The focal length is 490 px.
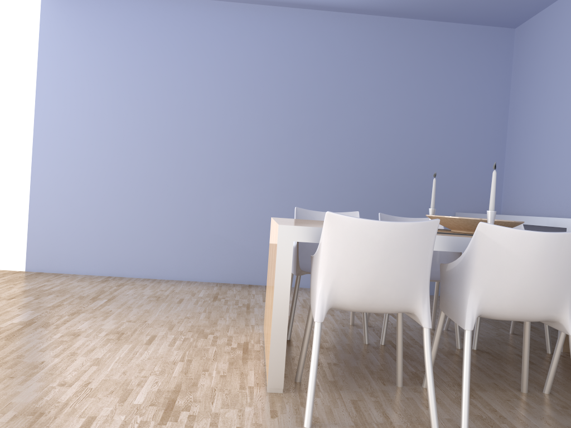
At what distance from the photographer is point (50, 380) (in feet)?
6.80

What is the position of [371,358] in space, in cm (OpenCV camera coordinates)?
(47, 79, 269)

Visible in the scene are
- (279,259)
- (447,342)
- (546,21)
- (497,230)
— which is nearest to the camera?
(497,230)

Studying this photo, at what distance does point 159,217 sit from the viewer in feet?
15.5

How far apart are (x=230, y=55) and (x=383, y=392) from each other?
3.56m

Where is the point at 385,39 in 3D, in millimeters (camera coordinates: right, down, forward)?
(976, -1700, 4824)

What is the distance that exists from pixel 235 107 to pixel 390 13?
173 centimetres

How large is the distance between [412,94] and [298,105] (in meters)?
1.14

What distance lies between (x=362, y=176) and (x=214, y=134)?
58.7 inches

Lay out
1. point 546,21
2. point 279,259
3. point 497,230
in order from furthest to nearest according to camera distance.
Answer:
point 546,21 → point 279,259 → point 497,230

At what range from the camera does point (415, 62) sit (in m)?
4.85

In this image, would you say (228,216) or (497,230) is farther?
(228,216)

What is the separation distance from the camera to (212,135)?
4745 mm

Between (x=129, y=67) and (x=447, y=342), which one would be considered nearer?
(x=447, y=342)

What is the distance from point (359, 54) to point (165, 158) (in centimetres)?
213

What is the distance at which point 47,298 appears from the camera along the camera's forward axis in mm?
3603

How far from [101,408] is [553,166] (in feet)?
12.6

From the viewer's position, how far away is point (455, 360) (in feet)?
9.08

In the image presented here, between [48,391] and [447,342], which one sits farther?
[447,342]

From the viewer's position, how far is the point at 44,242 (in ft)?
15.3

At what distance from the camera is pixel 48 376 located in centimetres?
212

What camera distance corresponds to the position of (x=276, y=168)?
4791 millimetres

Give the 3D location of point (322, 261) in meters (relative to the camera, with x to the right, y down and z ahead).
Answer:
(0.14, 0.18, 1.91)
